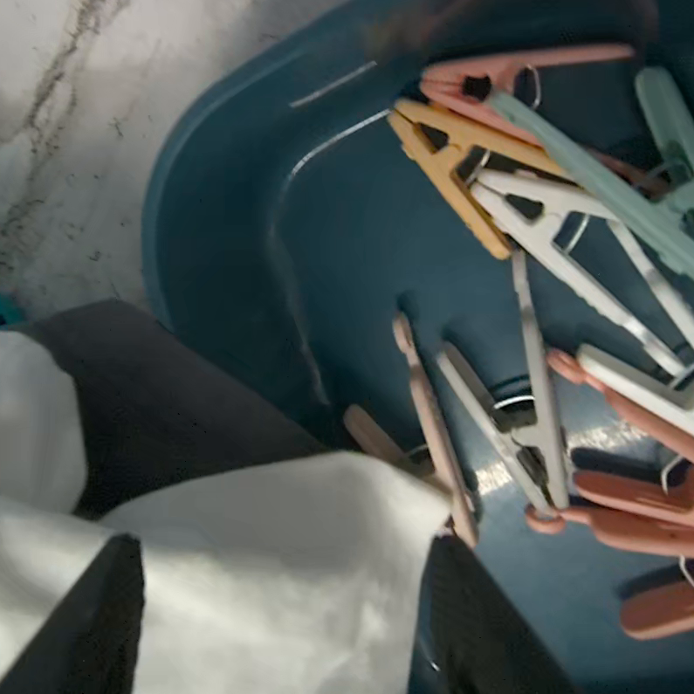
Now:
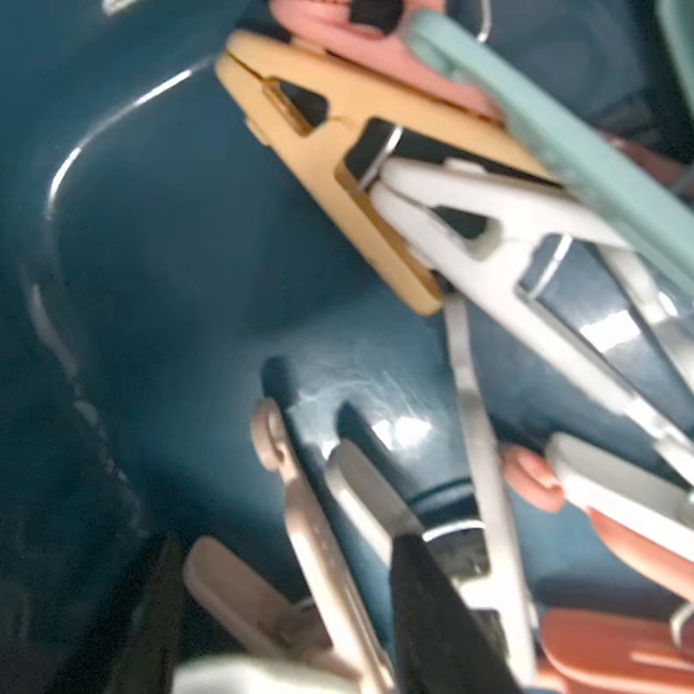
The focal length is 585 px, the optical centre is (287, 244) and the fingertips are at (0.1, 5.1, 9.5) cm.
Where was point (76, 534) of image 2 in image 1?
[284, 388]
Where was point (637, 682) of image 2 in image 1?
[632, 503]
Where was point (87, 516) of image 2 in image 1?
[288, 386]
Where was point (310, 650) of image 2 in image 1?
[421, 473]
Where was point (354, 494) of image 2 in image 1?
[452, 370]
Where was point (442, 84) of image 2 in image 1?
[512, 128]
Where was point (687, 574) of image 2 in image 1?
[661, 428]
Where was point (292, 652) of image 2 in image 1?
[407, 477]
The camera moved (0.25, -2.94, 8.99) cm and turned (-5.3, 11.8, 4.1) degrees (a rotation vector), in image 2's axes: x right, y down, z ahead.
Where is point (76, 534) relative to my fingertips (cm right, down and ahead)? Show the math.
In image 1: (284, 388)
Lens distortion: small
With the camera's turn undone = (284, 388) rotated by (5.3, -11.8, -4.1) degrees = (171, 338)
Shift in y = 338 − 534 = -196 px
Pixels from centre = 338 − 244 = 94 px
Depth = (focal length × move down − pixels from centre × move ahead) ÷ shift = (585 × (-2.94) − 94 × 8.99) ÷ (-196) = (-1719.9 − 845.06) ÷ (-196) = -2564.96 ÷ (-196) = 13.1 cm
Right of the camera ≈ -4.7 cm
Down from the camera ≈ 6.1 cm
Offset = (right, down, depth) − fingertips = (-4.7, 6.1, 13.1) − (0.1, 5.1, 9.5) = (-4.8, 1.0, 3.6) cm
Between the fingers? no
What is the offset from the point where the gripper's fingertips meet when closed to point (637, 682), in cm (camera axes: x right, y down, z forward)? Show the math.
In image 1: (632, 503)
Lens distortion: small
With the camera's turn undone = (632, 503) rotated by (5.3, -11.8, -4.1) degrees = (491, 403)
Shift in y = 403 − 682 = -279 px
Pixels from centre = 403 − 244 = 159 px
Depth = (focal length × move down − pixels from centre × move ahead) ÷ shift = (585 × (-2.94) − 159 × 8.99) ÷ (-279) = (-1719.9 − 1429.41) ÷ (-279) = -3149.31 ÷ (-279) = 11.3 cm
Right of the camera ≈ 6.8 cm
Down from the camera ≈ 7.9 cm
Offset = (right, down, depth) − fingertips = (6.8, 7.9, 11.3) − (0.1, 5.1, 9.5) = (6.7, 2.8, 1.8) cm
Between the fingers? no
